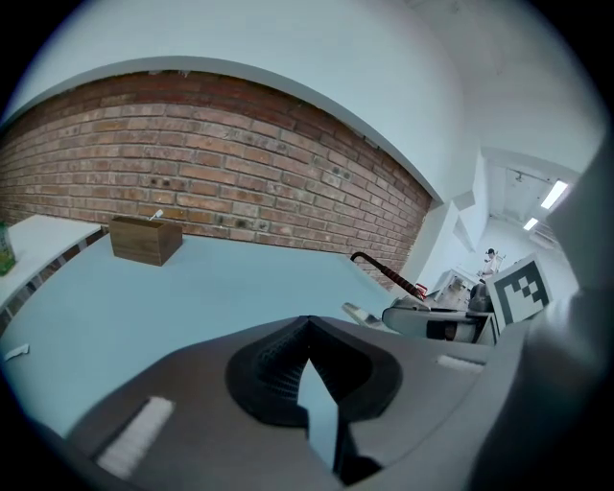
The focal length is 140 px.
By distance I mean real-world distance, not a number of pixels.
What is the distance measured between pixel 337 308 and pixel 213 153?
0.697m

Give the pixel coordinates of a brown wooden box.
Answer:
[144, 238]

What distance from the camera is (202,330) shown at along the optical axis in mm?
217

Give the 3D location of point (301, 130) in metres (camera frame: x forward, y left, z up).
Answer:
(0.521, 0.019, 0.488)

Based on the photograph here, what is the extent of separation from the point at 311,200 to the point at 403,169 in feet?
2.362

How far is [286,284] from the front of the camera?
44.2 cm

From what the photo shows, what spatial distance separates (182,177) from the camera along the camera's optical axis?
42.6 cm

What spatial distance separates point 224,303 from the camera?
0.977 feet

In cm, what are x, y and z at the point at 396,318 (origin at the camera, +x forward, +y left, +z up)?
(14.8, -11.0, -9.0)

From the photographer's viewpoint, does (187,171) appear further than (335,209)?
No

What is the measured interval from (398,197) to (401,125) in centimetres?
48.5

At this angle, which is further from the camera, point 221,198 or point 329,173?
point 329,173

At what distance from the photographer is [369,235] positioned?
3.015 feet

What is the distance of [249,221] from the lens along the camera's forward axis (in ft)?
1.970

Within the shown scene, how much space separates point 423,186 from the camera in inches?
34.49

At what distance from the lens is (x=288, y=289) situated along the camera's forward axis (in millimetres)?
421

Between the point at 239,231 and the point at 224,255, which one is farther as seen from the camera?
the point at 239,231

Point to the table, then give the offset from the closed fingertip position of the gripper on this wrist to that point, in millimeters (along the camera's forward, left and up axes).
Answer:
(191, 287), offset (187, 294, -52)

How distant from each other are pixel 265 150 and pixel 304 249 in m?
0.506
